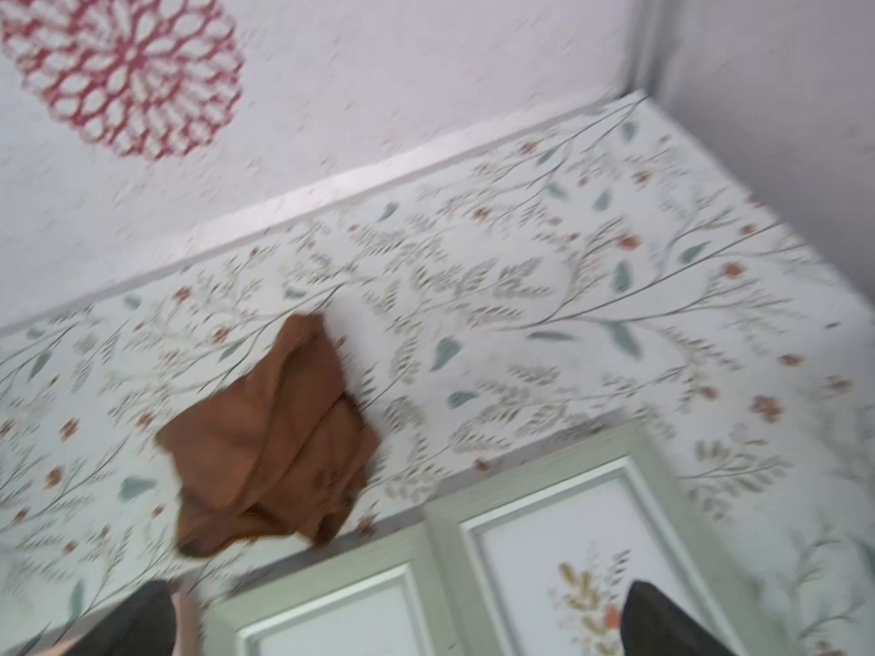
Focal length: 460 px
Along the approach direction, how far must the gripper still advance to reach the brown cloth at (274, 445) in centimeters? Answer: 18.2cm
To grab the brown cloth at (274, 445), do I steer left or right? Answer: left
